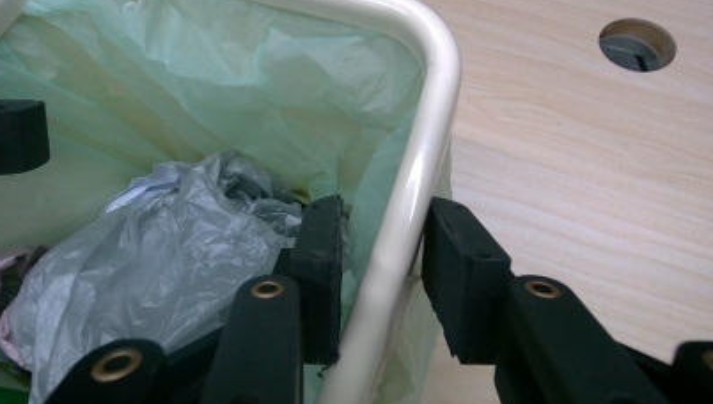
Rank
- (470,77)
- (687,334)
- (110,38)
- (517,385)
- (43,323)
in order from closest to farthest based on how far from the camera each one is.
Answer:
(517,385) < (43,323) < (110,38) < (687,334) < (470,77)

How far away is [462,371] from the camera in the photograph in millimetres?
206

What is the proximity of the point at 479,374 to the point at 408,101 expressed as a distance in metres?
0.164

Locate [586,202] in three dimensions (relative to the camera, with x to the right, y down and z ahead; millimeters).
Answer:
(140, 1, 237)

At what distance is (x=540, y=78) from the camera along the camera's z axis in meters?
0.274

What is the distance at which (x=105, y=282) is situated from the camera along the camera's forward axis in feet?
0.399

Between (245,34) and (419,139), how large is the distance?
0.079 metres

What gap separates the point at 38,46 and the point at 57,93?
0.017m

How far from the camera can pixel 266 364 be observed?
0.167 feet

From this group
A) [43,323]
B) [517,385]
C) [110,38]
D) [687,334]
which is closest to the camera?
[517,385]

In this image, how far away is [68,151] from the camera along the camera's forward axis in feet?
0.529

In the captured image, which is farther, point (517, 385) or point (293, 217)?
point (293, 217)

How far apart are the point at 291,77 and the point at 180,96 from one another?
0.157 feet

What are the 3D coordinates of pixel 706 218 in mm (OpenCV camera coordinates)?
(205, 10, 228)

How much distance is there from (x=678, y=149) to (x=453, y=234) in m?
0.252

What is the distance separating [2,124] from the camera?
98mm

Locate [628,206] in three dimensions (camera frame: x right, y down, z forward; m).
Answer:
(0.164, 0.003, 0.234)

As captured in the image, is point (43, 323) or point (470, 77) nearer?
point (43, 323)

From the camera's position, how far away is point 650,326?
0.207 meters

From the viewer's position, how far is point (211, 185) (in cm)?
12.3

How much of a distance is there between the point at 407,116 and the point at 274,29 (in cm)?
5.8

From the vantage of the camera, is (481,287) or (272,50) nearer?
(481,287)

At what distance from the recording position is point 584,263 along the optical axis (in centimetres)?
22.3
